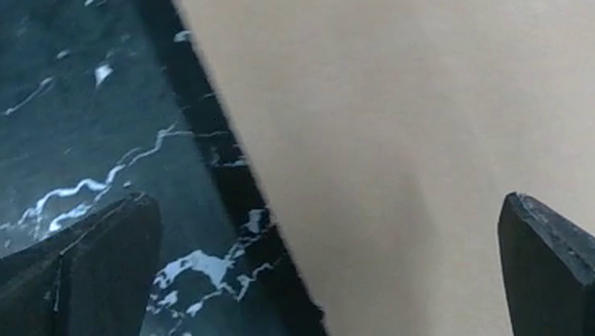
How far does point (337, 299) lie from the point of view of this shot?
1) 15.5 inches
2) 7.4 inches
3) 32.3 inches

2

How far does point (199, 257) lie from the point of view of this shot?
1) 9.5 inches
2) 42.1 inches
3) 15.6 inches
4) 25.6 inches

1

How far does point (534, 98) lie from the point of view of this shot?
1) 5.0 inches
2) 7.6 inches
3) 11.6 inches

2

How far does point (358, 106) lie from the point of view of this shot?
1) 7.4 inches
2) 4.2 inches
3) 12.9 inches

1

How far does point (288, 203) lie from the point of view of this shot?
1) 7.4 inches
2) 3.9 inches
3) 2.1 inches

1

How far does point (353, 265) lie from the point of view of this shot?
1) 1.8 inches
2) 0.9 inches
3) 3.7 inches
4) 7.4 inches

4

